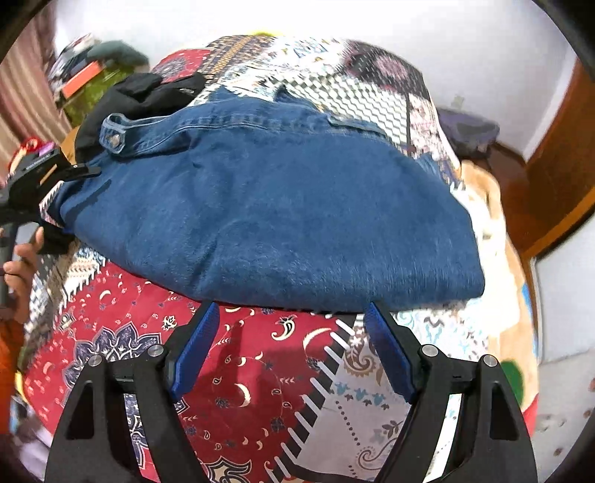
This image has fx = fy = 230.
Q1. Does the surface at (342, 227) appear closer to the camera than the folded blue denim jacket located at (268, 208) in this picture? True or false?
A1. true

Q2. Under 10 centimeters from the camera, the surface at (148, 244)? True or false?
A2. false

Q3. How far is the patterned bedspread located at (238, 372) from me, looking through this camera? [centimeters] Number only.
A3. 11.6

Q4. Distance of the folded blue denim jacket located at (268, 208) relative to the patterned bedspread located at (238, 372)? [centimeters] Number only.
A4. 12.8

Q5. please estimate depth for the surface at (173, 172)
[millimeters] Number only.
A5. 225

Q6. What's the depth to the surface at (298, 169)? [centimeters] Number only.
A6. 21.1

